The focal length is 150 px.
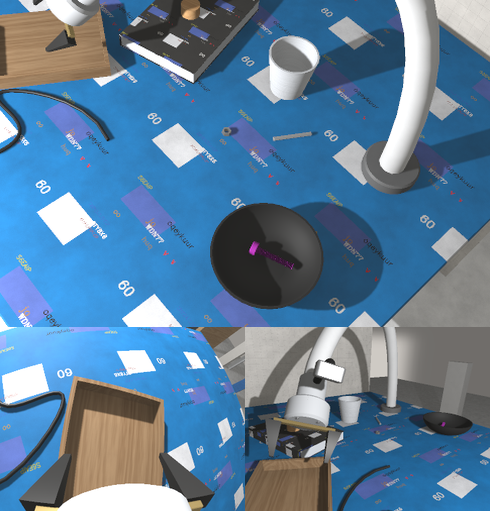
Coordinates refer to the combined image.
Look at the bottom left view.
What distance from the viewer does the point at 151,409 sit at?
257 millimetres

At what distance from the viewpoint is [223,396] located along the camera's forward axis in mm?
393

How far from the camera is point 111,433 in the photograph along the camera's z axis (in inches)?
8.47

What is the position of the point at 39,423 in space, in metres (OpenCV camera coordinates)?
(-0.110, 0.004, 0.183)

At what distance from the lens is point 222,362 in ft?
6.454

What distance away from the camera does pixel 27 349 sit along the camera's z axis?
0.676ft

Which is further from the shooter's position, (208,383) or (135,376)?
(208,383)

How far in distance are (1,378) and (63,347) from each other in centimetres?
11.4

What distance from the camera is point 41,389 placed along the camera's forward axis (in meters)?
0.197

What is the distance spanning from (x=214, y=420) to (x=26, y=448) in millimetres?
391

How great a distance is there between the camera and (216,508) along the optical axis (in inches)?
10.49

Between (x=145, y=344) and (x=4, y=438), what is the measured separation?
0.317 metres

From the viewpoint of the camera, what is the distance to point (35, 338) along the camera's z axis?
0.712ft

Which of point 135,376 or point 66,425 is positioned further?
point 135,376

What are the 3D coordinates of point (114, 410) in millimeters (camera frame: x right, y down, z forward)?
(-11, -14, 229)

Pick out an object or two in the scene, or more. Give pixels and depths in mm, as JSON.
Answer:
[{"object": "tray", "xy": [111, 437], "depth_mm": 214}]

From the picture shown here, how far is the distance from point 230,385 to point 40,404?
0.561m
